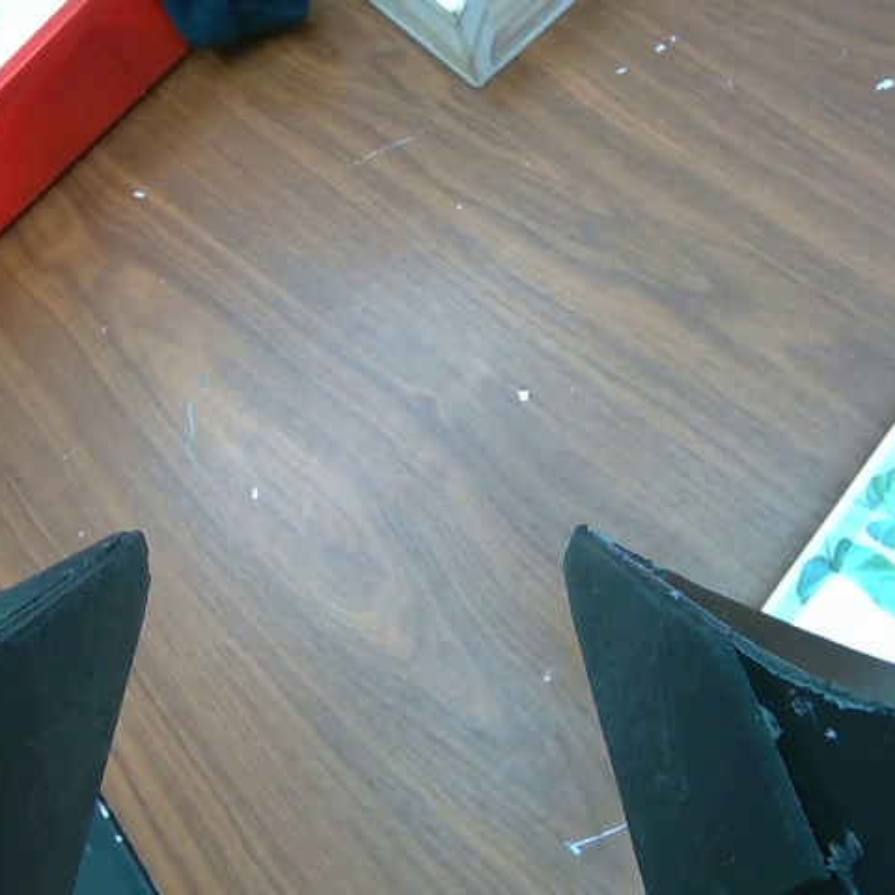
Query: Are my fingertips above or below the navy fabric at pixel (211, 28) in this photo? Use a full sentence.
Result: The fingertips appear below the navy fabric at pixel (211, 28) in the photo.
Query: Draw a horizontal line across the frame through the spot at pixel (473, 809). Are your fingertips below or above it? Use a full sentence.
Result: The fingertips appear above the spot at pixel (473, 809) in the frame.
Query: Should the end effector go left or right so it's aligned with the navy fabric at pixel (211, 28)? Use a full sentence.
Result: For alignment with the navy fabric, the direction of travel is left.
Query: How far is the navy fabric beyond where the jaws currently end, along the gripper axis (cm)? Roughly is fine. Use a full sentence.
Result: In the gripper's forward direction, the gap from the tips to the navy fabric measures 37 centimetres.
